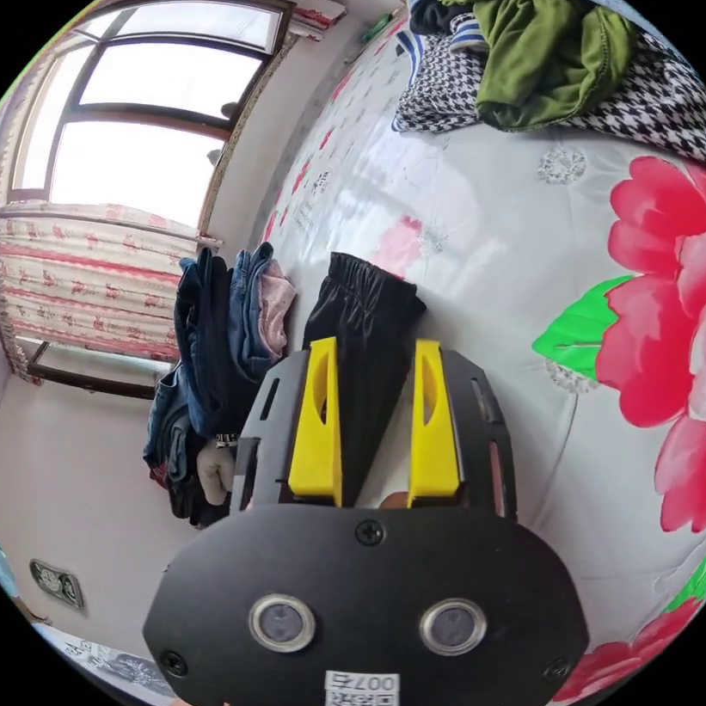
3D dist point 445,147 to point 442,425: 231 millimetres.
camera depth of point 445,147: 159 millimetres.
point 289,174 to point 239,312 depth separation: 493 millimetres.
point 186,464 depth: 536 millimetres.
